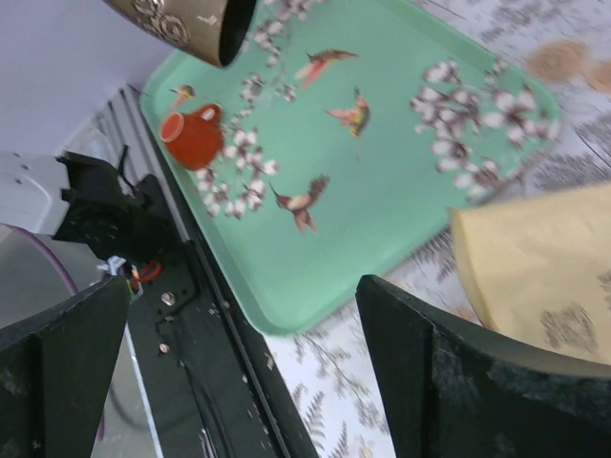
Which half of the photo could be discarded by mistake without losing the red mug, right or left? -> Right
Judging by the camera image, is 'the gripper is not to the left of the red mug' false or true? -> True
